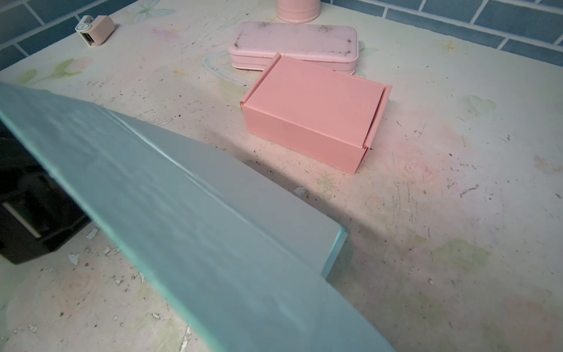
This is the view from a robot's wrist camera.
Depth reading at the small beige gadget at 94,30? Reply in plain English.
Around 37.1 cm.
Let me know the depth of the spot at 172,330. Reply in plain English.
17.0 cm.
What's the distance to the spot at 462,322 from the camera position? Reply in plain English.
It's 16.8 cm away.
How far into the scene is the spot at 422,140, counting from the camera? Reply in plain English.
Around 25.7 cm.
How far back from the lens is the spot at 120,318? Reply in plain English.
17.5 cm.
What's the 3D distance the small beige gadget at 94,30 to the spot at 61,310? Reply in plain English.
I'd say 44.8 cm.
